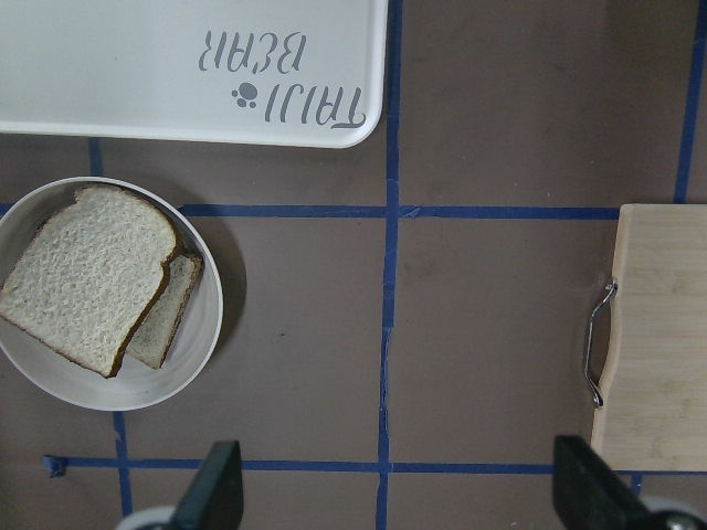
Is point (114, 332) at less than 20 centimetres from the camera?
Nope

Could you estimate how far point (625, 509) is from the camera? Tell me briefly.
11 centimetres.

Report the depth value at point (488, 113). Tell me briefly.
Roughly 41 centimetres from the viewpoint.

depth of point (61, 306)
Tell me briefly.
40 centimetres or so.

